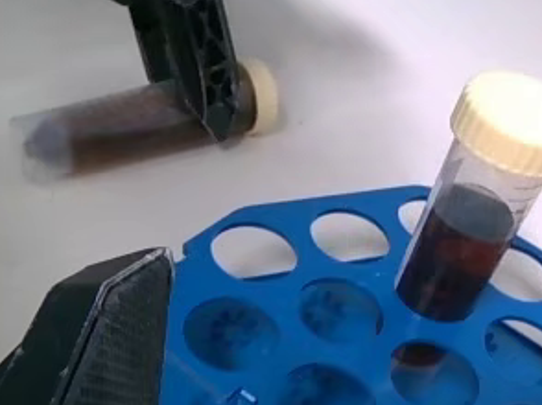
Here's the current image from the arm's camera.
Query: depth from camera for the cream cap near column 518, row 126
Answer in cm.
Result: 18.1
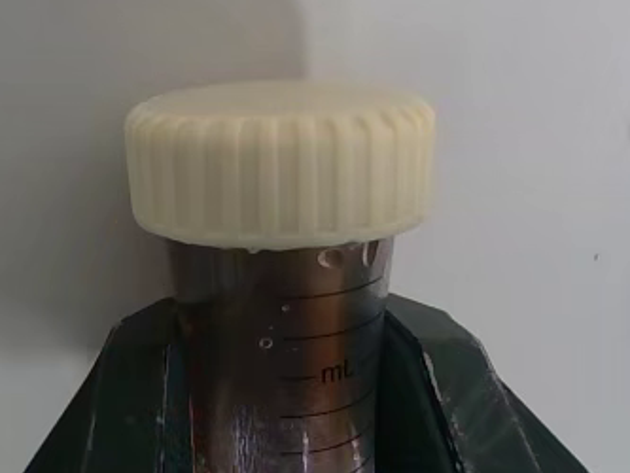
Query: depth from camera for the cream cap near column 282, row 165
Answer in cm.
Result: 7.0
